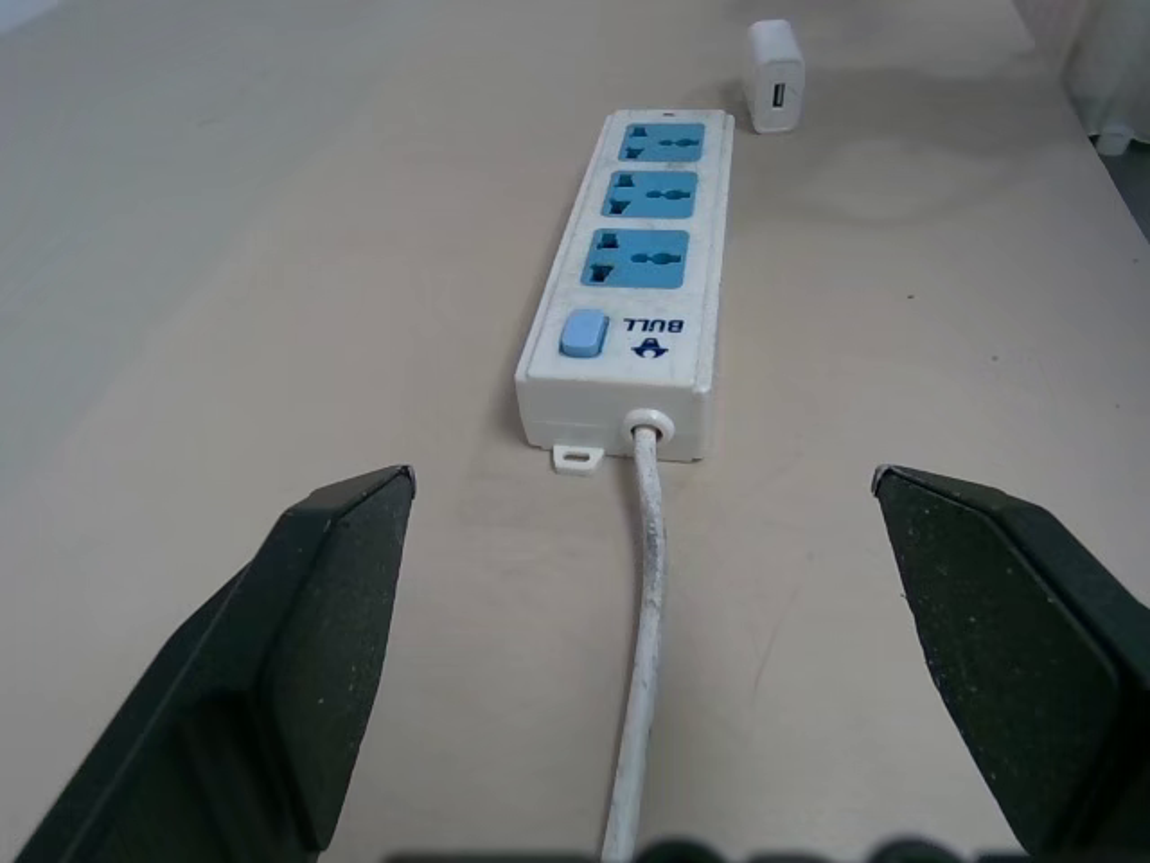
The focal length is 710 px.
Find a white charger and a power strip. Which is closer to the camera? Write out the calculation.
White charger: pixel (773, 67), depth ≈ 31.7 cm
Power strip: pixel (617, 358), depth ≈ 20.2 cm
Depths: 20.2 < 31.7
Closer to the camera: power strip
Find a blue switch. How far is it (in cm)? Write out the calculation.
Location: (584, 331)
Endpoints: (562, 329), (604, 337)
Size in the image = √((604 - 562)² + (337 - 329)²) = 43 px
Physical size ≈ 1.3 cm
Distance from the camera = focal length · physical size / size in the image = 710 · 1.3 / 43 = 21.5 cm
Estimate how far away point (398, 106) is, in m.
0.389
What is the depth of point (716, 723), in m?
0.159
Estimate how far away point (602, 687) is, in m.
0.168
